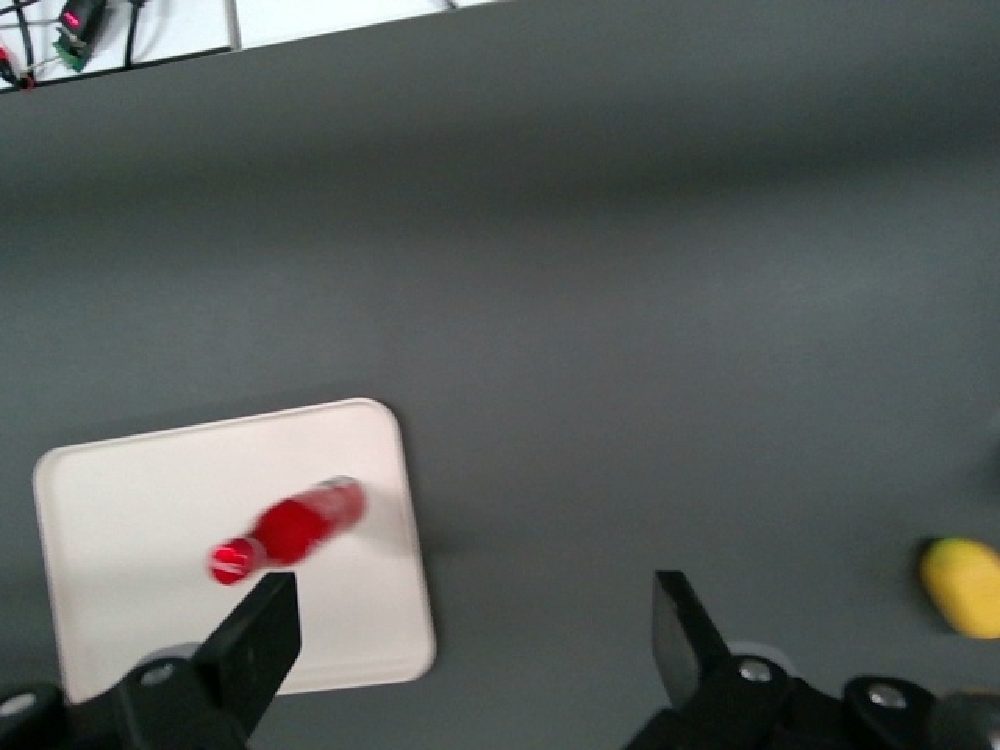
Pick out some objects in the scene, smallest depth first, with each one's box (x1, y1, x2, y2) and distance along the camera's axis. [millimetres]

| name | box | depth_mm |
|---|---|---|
| red bottle | [209, 477, 366, 586] | 393 |
| yellow object | [920, 538, 1000, 639] | 476 |
| white tray | [34, 398, 436, 702] | 582 |

